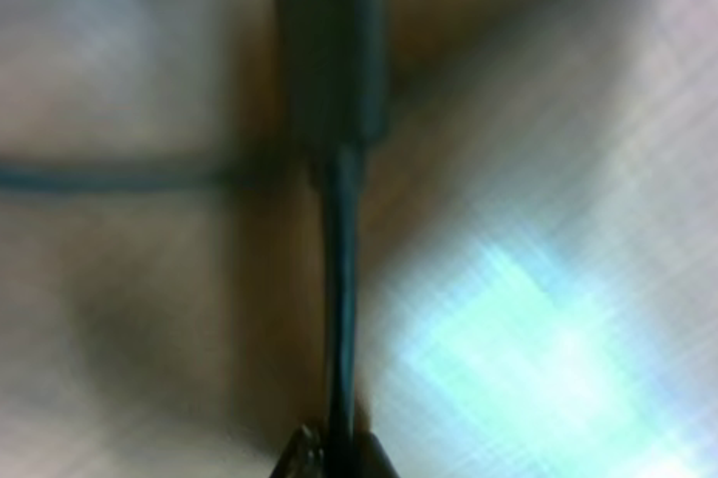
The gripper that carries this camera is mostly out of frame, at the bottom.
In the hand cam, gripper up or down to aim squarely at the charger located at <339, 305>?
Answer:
up
